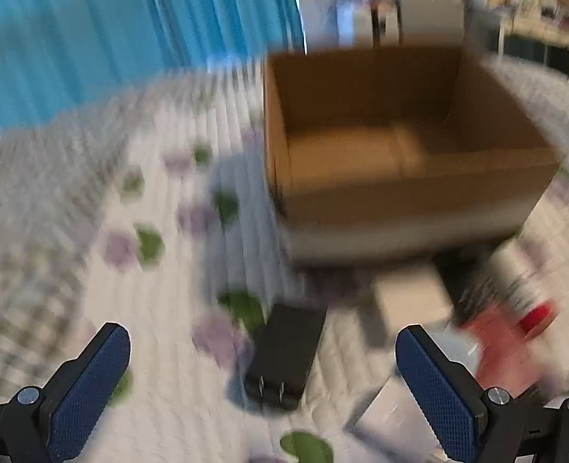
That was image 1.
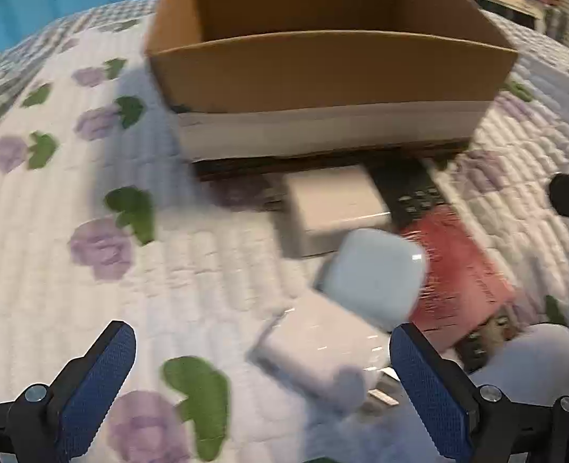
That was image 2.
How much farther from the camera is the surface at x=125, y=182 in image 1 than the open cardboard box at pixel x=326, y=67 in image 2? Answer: 6.9 inches.
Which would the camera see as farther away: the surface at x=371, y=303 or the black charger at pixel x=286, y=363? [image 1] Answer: The surface at x=371, y=303.
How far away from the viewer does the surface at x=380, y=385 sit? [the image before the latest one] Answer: 7.8 inches.
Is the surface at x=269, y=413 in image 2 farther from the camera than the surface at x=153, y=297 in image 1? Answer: No.
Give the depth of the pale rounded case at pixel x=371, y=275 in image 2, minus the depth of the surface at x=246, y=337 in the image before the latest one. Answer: -3.0 inches.
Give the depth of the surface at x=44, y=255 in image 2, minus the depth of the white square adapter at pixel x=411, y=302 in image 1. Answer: -2.8 inches.
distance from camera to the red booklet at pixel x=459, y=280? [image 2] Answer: 6.1 inches.
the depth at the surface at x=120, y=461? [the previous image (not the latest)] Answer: 5.7 inches.
